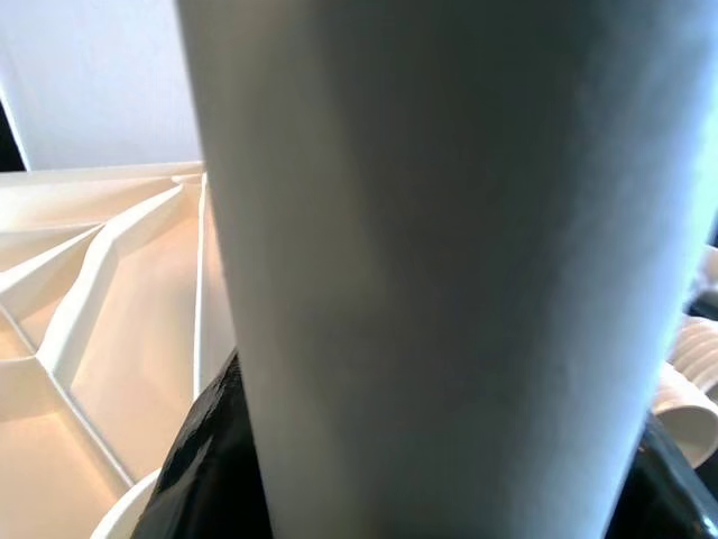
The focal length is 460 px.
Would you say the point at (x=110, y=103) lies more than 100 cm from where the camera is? No
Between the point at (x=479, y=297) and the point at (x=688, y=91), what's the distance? ~2.8 cm
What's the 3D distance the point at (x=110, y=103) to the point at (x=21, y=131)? ~10.9 cm
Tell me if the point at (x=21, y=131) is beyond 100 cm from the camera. No
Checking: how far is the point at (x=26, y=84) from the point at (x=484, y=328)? ~66.9 cm
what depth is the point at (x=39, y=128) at ~55.4 cm
